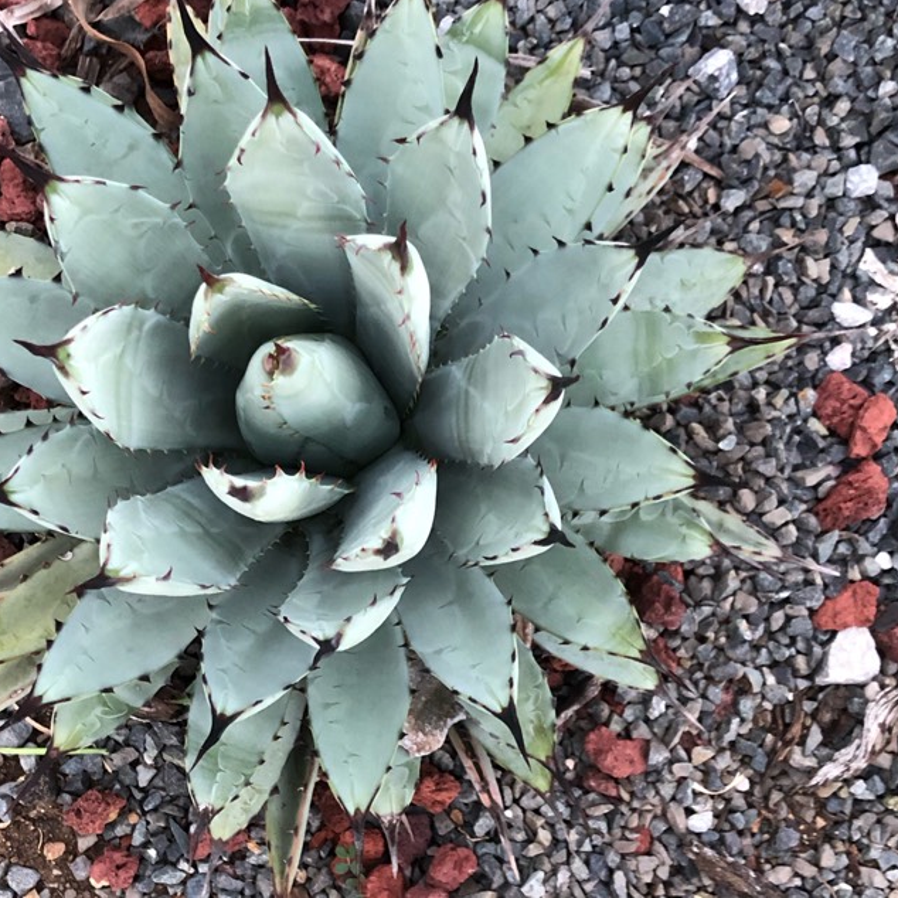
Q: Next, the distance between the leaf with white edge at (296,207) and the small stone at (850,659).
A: As the crow flies, the leaf with white edge at (296,207) to the small stone at (850,659) is 31.2 cm.
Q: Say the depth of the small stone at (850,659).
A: The estimated depth of the small stone at (850,659) from the camera is 70.9 cm.
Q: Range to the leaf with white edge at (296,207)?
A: The leaf with white edge at (296,207) lies at roughly 57.8 cm from the camera.
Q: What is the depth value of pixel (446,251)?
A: From the lens, pixel (446,251) is about 58.5 cm away.
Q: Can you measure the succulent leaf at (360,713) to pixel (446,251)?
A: distance from the succulent leaf at (360,713) to pixel (446,251) is roughly 16.5 cm
